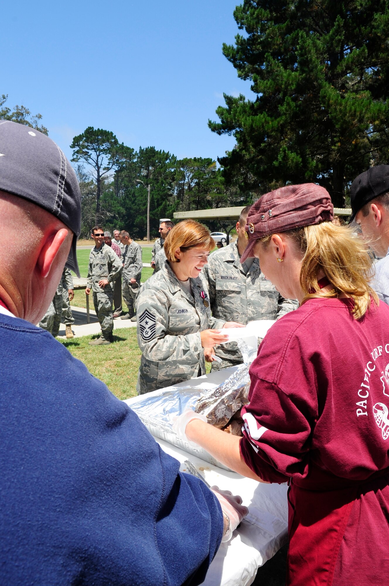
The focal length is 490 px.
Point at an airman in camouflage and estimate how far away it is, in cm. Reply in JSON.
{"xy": [240, 292], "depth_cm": 291.9}
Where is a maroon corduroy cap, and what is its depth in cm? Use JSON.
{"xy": [287, 211], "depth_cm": 136.2}
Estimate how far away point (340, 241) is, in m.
1.30
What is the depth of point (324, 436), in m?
1.19
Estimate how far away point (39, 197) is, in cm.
98.5
